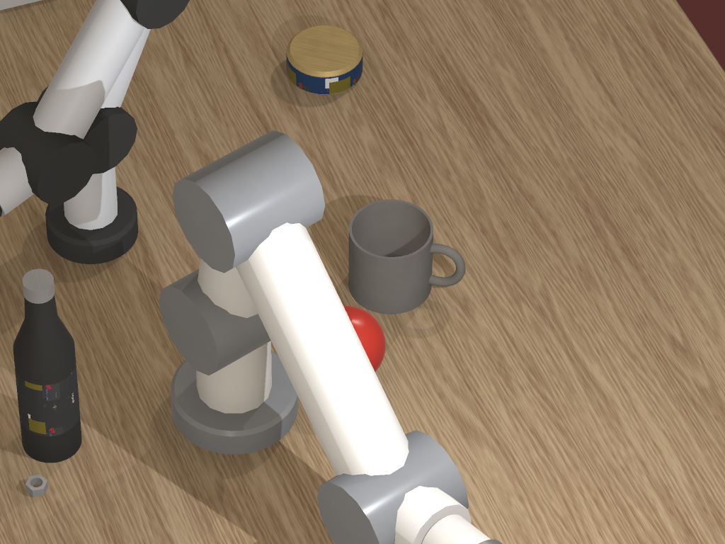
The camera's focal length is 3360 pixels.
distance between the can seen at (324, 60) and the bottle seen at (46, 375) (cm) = 63
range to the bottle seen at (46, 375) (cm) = 326
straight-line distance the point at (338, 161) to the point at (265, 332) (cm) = 43
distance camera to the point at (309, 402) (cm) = 316
